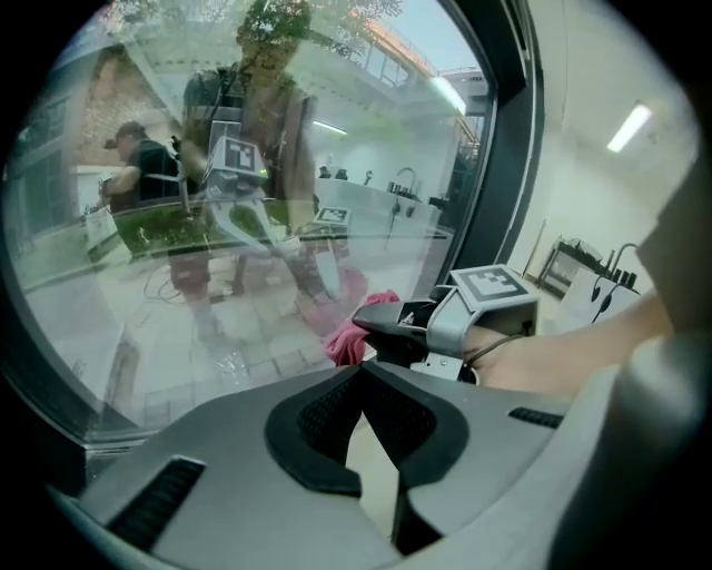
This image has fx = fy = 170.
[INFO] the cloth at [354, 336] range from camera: 19.4 centimeters
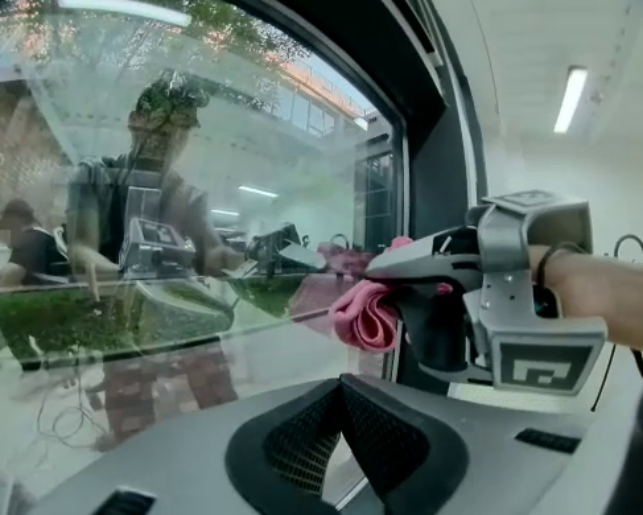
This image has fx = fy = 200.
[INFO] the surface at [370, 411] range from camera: 6.9 centimeters
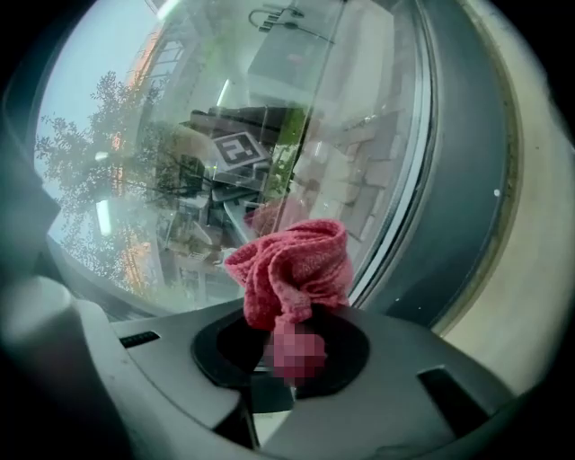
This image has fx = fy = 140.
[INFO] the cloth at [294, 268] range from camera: 8.2 centimeters
